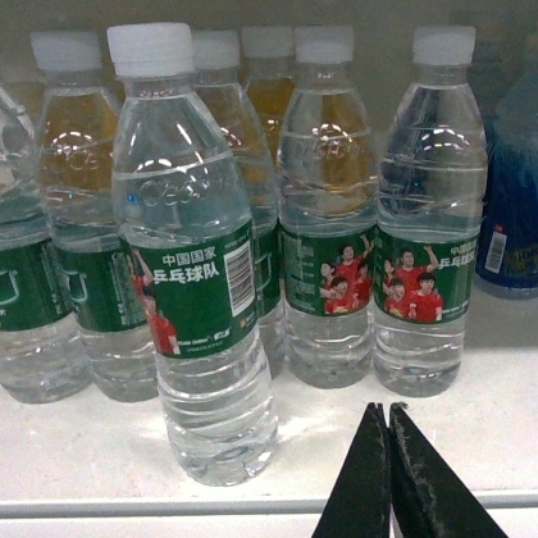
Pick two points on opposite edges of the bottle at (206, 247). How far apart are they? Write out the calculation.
True span: about 5.2 cm
Edges: (133, 265), (250, 238)
Apparent span = sqrt((250 - 133)^2 + (265 - 238)^2) = 120 px
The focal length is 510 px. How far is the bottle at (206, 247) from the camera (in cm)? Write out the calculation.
Depth = focal length * true span / apparent span = 510 * 5.2 / 120 = 22.1 cm
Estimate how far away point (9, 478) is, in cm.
29.6
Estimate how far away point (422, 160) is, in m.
0.275
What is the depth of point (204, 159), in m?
0.209
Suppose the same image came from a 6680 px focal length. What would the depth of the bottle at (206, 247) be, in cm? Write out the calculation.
Depth = focal length * true span / apparent span = 6680 * 5.2 / 120 = 289.5 cm
